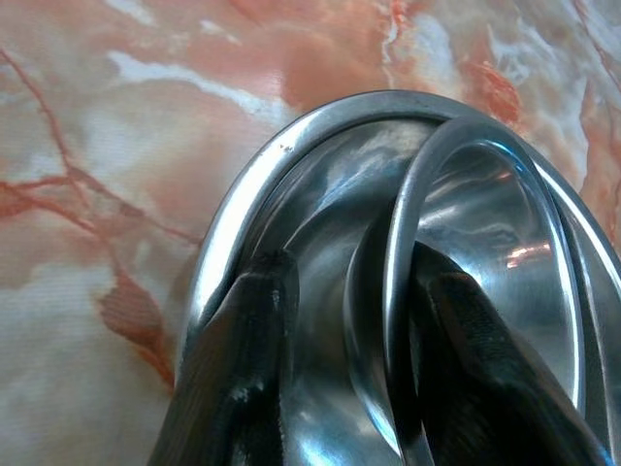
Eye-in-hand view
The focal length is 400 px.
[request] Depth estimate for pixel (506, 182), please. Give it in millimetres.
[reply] 136 mm.
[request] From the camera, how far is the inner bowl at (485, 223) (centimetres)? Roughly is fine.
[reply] 14 cm.
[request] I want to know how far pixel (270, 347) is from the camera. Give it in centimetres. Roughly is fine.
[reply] 6 cm.
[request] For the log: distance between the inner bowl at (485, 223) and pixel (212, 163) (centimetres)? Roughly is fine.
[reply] 10 cm.
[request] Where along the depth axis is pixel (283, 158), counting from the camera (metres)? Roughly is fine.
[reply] 0.11 m.
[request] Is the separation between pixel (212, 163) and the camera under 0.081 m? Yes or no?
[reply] No.
